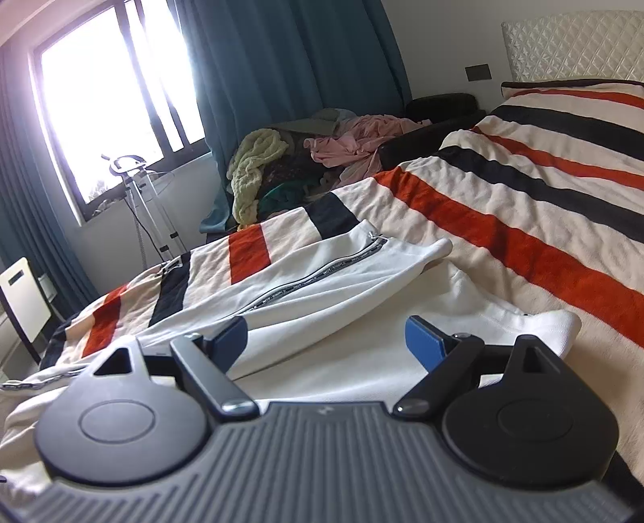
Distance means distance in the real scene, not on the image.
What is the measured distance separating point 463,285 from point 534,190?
1.145 ft

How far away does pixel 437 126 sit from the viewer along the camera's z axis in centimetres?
126.2

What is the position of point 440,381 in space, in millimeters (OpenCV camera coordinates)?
(28, 33, 67)

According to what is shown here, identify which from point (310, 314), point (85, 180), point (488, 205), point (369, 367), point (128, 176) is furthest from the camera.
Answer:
point (85, 180)

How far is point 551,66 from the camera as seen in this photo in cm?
80.4

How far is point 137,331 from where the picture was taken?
1.718ft

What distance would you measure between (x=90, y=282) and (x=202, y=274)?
1.657 metres

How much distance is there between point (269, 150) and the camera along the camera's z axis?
4.873ft

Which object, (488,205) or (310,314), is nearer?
(310,314)

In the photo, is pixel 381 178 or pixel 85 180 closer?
pixel 381 178

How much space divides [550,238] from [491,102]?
4.497ft

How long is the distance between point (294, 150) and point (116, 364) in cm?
156.1

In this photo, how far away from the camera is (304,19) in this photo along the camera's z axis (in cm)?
150.7

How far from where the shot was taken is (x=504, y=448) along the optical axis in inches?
1.55

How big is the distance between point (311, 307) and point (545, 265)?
339 millimetres

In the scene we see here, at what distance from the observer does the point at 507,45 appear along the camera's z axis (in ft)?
3.146

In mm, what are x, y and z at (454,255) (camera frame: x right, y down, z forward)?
(194, 7, 440)

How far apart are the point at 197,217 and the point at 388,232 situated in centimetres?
150.8

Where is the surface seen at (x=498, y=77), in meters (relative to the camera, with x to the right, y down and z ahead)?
(0.886, -0.912, 1.198)

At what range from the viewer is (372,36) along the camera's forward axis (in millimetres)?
1696

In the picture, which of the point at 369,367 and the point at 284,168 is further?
the point at 284,168

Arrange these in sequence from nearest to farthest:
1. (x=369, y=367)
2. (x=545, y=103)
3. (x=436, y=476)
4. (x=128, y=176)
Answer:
(x=436, y=476)
(x=369, y=367)
(x=545, y=103)
(x=128, y=176)

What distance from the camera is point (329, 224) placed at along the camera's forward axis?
0.659m
